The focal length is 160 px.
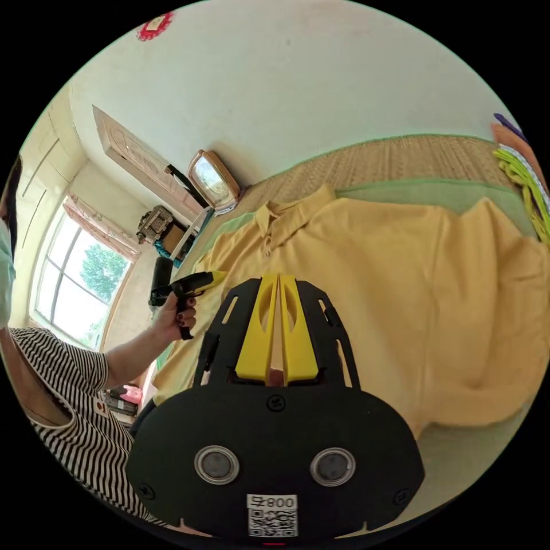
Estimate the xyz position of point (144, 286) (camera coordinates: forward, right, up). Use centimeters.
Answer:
(244.0, -255.8, -13.8)

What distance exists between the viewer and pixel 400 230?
0.194 meters

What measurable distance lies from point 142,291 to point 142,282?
178mm

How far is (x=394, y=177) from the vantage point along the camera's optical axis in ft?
0.833

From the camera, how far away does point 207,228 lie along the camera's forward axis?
3.376ft

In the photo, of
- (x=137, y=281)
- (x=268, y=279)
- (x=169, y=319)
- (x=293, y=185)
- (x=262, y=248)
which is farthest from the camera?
(x=137, y=281)

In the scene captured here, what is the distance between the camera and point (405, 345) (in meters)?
0.133

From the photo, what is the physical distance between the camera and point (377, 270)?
200 millimetres

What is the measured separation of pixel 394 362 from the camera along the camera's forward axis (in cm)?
13.3

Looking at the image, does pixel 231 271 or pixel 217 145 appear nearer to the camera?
pixel 231 271

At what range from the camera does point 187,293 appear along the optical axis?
0.246 m

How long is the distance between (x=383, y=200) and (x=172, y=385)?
74.8 centimetres

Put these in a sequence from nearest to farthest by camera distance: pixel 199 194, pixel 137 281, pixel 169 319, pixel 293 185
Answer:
1. pixel 169 319
2. pixel 293 185
3. pixel 199 194
4. pixel 137 281

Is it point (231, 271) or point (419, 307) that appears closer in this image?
point (419, 307)

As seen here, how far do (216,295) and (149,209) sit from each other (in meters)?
3.133

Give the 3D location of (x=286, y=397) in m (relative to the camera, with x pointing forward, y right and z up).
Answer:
(0.046, 0.003, -0.041)

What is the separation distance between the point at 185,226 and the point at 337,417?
276.1cm

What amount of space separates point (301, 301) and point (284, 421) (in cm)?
6.4

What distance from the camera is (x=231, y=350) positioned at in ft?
0.217

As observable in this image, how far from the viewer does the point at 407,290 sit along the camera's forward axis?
0.160 m

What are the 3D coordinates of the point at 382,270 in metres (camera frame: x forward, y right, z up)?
(0.194, 0.146, 0.011)

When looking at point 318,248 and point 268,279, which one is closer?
point 268,279

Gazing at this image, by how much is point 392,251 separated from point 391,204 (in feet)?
0.288
